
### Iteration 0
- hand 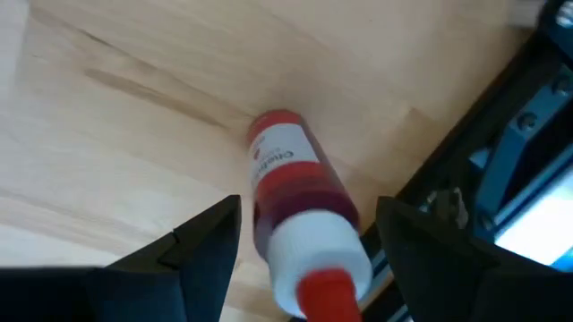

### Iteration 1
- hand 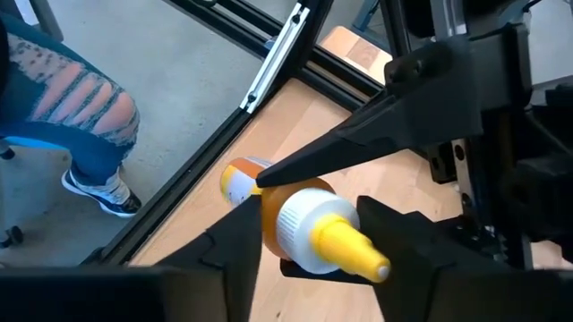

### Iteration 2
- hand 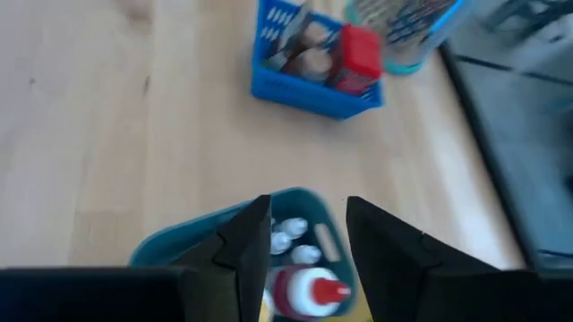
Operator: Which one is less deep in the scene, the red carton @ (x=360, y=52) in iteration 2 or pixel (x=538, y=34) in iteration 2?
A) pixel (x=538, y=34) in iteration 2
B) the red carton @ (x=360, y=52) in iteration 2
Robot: B
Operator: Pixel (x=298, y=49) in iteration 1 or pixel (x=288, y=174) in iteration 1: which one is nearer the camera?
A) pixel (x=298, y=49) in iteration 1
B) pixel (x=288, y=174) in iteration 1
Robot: B
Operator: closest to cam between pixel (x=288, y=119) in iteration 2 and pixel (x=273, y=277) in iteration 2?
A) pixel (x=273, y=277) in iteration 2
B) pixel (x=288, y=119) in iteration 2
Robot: A
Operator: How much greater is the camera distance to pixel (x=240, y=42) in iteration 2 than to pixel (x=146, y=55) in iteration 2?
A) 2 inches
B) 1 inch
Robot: A
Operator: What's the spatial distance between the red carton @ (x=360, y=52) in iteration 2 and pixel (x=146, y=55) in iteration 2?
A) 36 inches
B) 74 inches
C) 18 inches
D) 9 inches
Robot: D
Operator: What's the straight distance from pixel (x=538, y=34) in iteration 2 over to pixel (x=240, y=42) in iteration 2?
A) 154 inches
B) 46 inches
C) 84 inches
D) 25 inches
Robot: A
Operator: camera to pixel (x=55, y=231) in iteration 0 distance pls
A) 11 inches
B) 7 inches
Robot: B
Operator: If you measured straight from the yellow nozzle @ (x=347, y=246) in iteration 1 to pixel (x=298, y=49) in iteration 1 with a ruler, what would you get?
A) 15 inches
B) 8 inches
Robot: A
